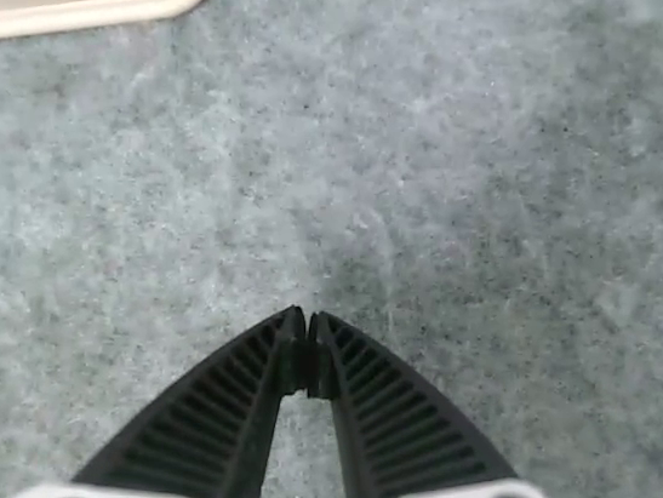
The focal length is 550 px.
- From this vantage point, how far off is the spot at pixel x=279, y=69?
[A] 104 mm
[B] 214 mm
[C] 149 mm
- [C] 149 mm
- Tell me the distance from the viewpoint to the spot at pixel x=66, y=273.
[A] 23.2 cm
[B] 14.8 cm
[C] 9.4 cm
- [B] 14.8 cm
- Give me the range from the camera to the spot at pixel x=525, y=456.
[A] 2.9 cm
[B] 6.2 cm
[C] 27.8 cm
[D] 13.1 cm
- [D] 13.1 cm
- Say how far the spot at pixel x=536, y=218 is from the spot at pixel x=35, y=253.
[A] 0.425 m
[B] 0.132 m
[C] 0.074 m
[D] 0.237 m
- [B] 0.132 m
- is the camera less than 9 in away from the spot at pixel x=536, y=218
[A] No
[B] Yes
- [B] Yes
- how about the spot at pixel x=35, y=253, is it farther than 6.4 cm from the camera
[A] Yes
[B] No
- [A] Yes
